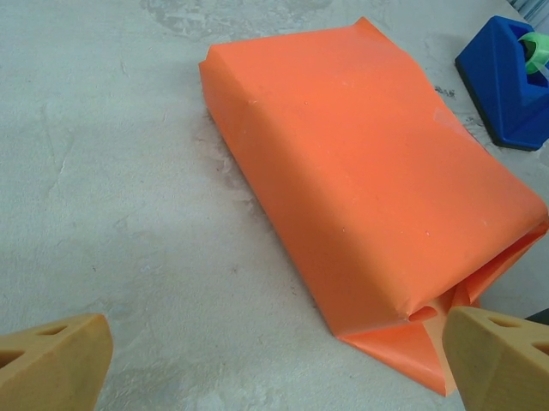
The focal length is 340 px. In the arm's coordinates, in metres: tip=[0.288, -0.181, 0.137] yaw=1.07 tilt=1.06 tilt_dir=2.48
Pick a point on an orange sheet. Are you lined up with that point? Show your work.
Orange sheet: at (397, 218)
Going straight down, the gripper lands at: (215, 372)
Error right in the picture ≈ 0.084 m
Error up in the picture ≈ 0.072 m
Picture right, in the arm's axes = (cos(yaw), sin(yaw)) = (cos(1.07), sin(1.07)) = (0.480, 0.877)
Picture up, in the arm's axes = (-sin(yaw), cos(yaw)) = (-0.877, 0.480)
Move = error right * picture right + error up * picture up = 0.084 * (0.480, 0.877) + 0.072 * (-0.877, 0.480) = (-0.023, 0.108) m
Target = tip + move = (0.288, -0.181) + (-0.023, 0.108) = (0.265, -0.073) m
Distance to move = sqrt((-0.023)^2 + 0.108^2) = 0.110 m
Lined up (within 0.02 m)? 0.110 >= 0.02, so no
